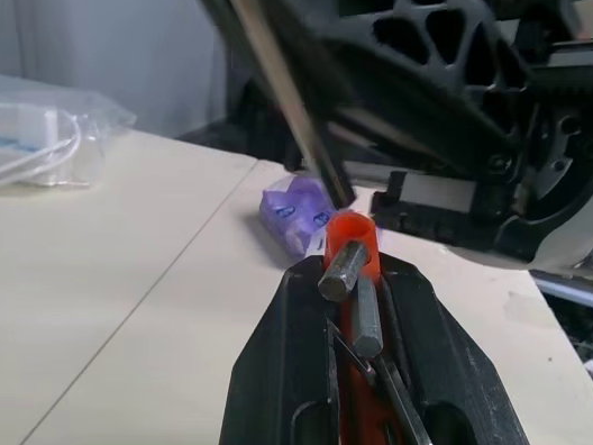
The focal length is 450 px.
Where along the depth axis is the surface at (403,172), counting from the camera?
10.4 cm
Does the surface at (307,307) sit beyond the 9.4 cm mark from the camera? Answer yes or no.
no
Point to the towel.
not in this picture
